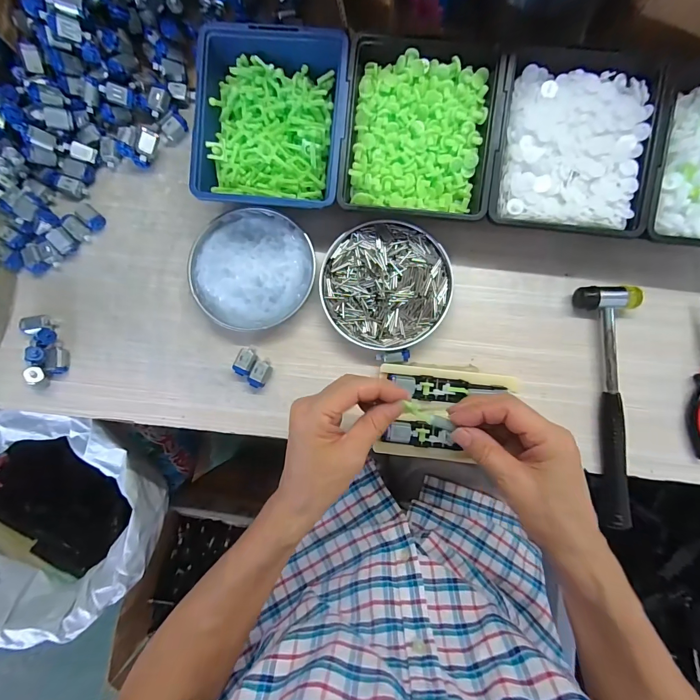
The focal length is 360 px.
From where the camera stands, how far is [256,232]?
393 mm

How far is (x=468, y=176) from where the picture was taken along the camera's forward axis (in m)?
0.354

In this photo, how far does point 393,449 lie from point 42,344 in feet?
1.252

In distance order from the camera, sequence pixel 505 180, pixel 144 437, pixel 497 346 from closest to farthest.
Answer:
1. pixel 505 180
2. pixel 497 346
3. pixel 144 437

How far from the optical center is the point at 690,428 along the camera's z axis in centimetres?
36.2

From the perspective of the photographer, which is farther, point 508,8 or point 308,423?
point 508,8

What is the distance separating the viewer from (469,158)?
1.138 ft

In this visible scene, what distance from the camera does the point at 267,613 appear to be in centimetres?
38.1

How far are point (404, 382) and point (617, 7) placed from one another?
1.424 ft

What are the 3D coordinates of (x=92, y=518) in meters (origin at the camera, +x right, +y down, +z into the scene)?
(-0.504, 0.330, 0.697)

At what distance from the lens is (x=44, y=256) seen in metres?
0.394

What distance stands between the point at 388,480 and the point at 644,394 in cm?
31.3

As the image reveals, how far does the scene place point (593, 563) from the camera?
24.3cm

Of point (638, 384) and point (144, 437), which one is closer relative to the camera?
point (638, 384)

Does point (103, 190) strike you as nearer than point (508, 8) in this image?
No

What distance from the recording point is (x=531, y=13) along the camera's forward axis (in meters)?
0.365

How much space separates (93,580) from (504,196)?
30.35 inches

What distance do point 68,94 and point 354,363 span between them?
426 millimetres

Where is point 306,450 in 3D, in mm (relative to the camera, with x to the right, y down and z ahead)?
(-32, 74, 263)

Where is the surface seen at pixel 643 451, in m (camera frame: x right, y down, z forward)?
(0.306, 0.105, 0.372)

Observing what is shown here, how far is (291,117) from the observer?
36.6cm

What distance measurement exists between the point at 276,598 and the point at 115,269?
1.335 ft

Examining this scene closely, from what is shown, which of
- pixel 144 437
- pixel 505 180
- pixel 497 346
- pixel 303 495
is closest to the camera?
pixel 303 495
